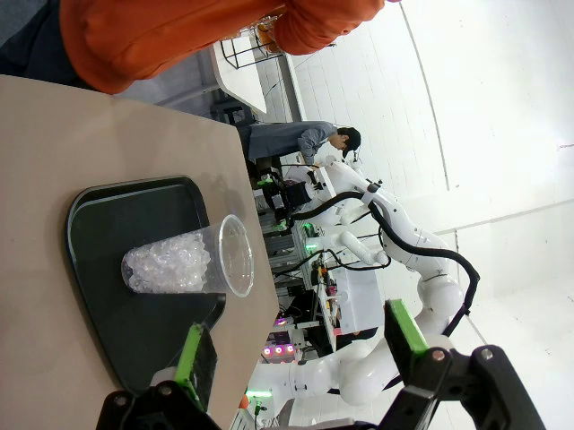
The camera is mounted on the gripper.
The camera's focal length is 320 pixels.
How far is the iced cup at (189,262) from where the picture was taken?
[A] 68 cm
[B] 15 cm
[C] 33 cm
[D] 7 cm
C
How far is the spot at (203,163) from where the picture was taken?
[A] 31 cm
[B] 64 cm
B
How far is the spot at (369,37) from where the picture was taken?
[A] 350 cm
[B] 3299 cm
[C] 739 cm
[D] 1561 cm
A
